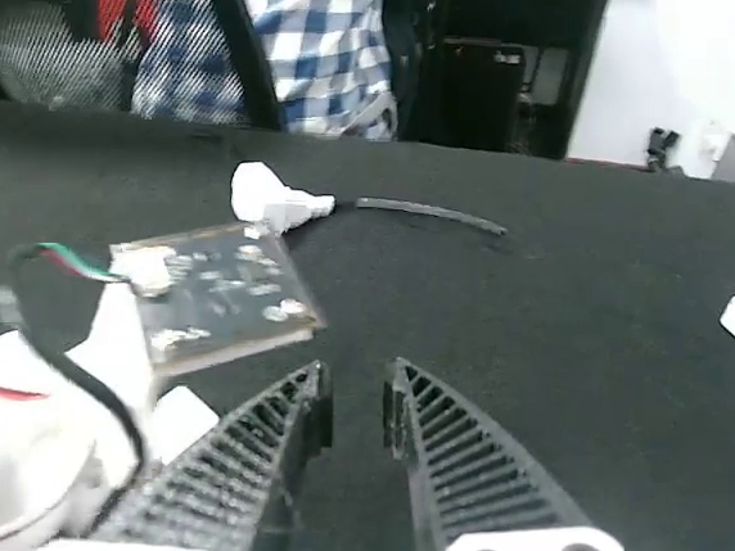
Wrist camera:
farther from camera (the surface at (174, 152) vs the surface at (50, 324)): the surface at (174, 152)
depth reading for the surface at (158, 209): 39 cm
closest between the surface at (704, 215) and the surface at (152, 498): the surface at (152, 498)
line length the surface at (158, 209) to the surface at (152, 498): 33 cm
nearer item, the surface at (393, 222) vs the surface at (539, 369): the surface at (539, 369)
